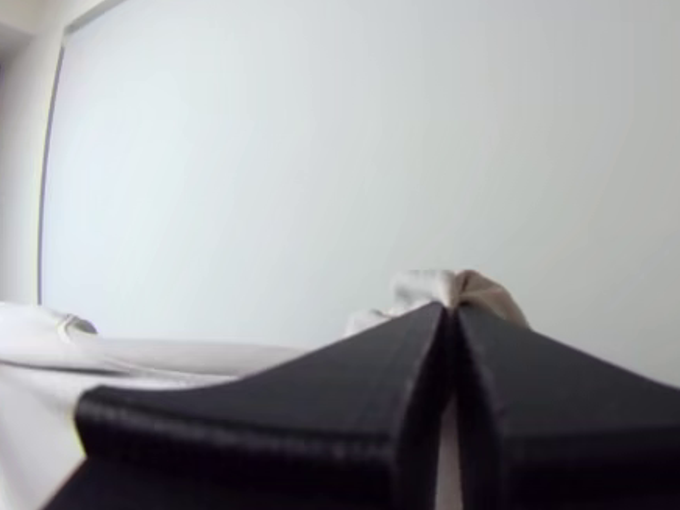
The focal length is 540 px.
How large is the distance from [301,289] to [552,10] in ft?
1.473

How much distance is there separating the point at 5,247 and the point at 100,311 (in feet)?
1.895

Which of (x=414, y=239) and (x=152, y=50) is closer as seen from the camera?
(x=414, y=239)

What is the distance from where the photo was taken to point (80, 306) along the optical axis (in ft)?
3.277

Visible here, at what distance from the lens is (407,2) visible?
605 mm

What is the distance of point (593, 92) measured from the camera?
0.484 m

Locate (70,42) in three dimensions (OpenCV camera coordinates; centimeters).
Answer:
(-68.1, -47.4, 111.8)

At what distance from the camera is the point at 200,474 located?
0.043m

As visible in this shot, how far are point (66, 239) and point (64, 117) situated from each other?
279 millimetres

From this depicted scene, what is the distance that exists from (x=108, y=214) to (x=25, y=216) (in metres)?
0.444

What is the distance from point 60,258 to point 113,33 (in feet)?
1.586

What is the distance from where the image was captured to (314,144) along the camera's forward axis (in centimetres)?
67.4

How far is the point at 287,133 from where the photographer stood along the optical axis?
69.9 centimetres

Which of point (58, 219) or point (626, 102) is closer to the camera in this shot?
point (626, 102)

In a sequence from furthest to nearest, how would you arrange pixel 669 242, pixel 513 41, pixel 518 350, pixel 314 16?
1. pixel 314 16
2. pixel 513 41
3. pixel 669 242
4. pixel 518 350

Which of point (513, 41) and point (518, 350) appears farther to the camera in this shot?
point (513, 41)

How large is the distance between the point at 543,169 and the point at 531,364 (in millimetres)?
498

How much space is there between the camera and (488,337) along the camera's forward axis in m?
0.078

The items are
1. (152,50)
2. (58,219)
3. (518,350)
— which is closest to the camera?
(518,350)

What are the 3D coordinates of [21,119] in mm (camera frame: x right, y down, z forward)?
(-907, -327, 1268)

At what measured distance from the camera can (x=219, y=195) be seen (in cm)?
76.8

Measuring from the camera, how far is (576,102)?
1.622 ft

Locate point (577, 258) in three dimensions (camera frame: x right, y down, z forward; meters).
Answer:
(0.235, 0.007, 0.498)
